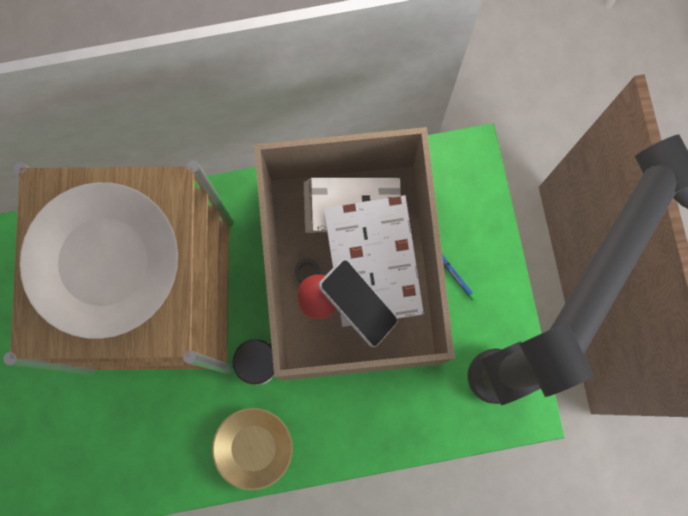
Can you tell me whether the can near (x=254, y=362) or pixel (x=248, y=159) is closer to the camera?
(1) the can near (x=254, y=362)
(2) pixel (x=248, y=159)
1
Measured from the camera, is pixel (x=598, y=223) farther than the book near (x=378, y=250)?
(1) Yes
(2) No
1
Quick one: depth of the phone near (x=358, y=303)?
(1) 0.5 meters
(2) 2.6 meters
(3) 1.5 meters
(4) 0.9 meters
3
How far away does pixel (x=630, y=443) sit from the point where this was shot?
(1) 2.4 meters
(2) 4.9 meters
1
Between pixel (x=323, y=294) and pixel (x=391, y=168), what's closest to the camera?
(1) pixel (x=391, y=168)
(2) pixel (x=323, y=294)
2
